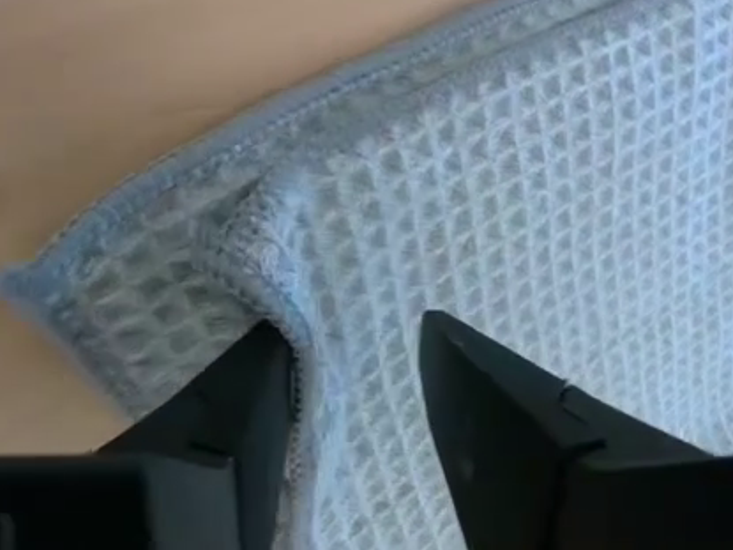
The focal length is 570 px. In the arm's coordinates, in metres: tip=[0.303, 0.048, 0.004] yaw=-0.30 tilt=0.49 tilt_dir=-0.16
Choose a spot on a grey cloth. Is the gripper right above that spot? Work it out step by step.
Grey cloth: pixel (562, 174)
Where the gripper would land: (330, 329)
Gap right in the image ≈ 0.062 m
Gap up in the image ≈ 0.027 m
Image right, in the arm's axes = (cos(yaw), sin(yaw)) = (cos(-0.30), sin(-0.30)) = (0.955, -0.296)
Image up, in the arm's axes = (-sin(yaw), cos(yaw)) = (0.296, 0.955)
Move = gap right × image right + gap up × image up = 0.062 × (0.955, -0.296) + 0.027 × (0.296, 0.955) = (0.067, 0.007) m
Target = tip + move = (0.303, 0.048) + (0.067, 0.007) = (0.370, 0.055) m
Length of the move = √(0.067² + 0.007²) = 0.067 m
Lined up (within 0.02 m)? 0.067 ≥ 0.02, so no
